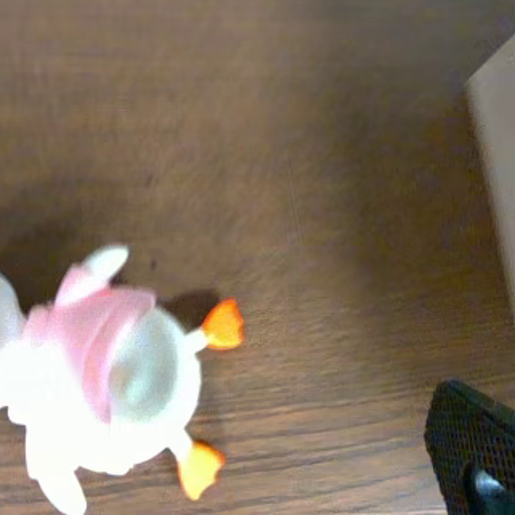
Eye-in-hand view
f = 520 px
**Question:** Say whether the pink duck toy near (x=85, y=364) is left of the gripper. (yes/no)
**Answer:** yes

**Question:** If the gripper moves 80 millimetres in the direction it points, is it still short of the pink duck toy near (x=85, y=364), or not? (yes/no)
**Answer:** no

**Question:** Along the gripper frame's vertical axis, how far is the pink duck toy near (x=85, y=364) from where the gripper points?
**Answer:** down 25 millimetres

